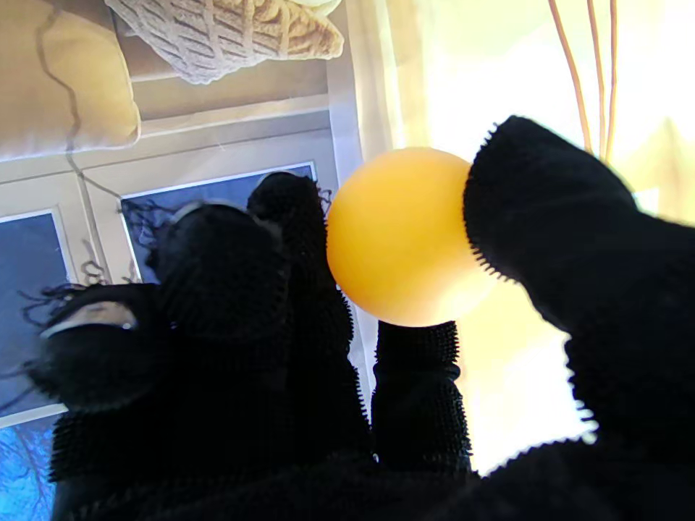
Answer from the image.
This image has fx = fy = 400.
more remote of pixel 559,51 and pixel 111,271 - Pixel 559,51.
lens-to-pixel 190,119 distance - 42.2 centimeters.
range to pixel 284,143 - 45.5 centimeters.
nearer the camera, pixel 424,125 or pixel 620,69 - Pixel 424,125.
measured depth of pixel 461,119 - 53.4 centimeters.
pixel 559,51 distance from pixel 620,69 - 12.1 centimeters.
